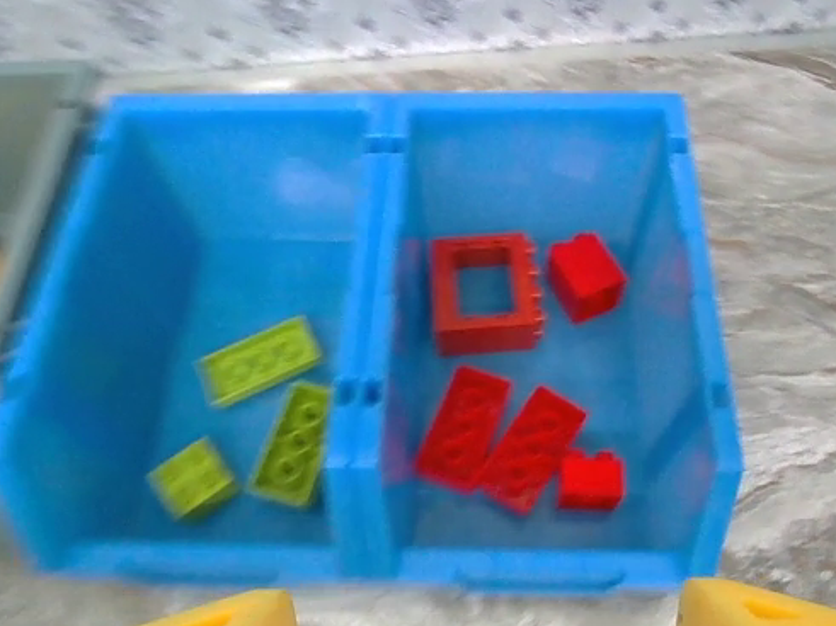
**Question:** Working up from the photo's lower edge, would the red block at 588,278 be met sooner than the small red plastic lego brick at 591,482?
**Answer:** no

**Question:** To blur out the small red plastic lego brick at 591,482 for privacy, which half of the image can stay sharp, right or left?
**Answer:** left

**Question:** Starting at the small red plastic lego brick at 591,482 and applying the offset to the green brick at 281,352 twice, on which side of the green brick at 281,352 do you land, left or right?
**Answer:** left

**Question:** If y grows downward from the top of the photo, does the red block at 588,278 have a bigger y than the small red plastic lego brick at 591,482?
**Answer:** no

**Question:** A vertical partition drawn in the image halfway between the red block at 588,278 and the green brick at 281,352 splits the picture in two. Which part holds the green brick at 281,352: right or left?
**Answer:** left

